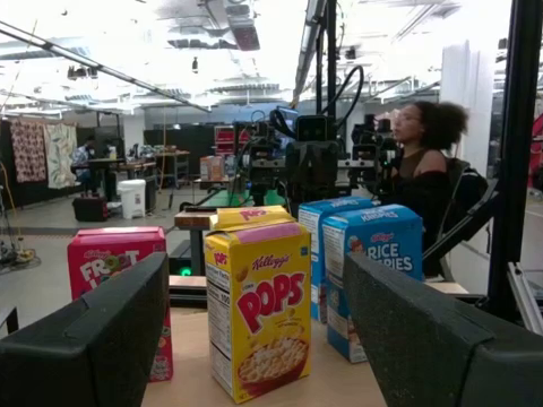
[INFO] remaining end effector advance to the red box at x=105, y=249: 16.2 cm.
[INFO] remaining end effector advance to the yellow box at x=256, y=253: 14.0 cm.
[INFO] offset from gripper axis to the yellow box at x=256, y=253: Right 1.0 cm; down 6.7 cm.
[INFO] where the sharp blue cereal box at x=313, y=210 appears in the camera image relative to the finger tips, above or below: Above.
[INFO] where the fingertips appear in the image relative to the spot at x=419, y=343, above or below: Above.
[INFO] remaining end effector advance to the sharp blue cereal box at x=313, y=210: 25.9 cm.
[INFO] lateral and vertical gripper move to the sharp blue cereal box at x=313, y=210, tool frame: Right 7.8 cm; down 7.8 cm.
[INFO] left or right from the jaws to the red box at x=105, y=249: Left.
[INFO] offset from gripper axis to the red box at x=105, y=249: Left 10.6 cm; down 7.4 cm.
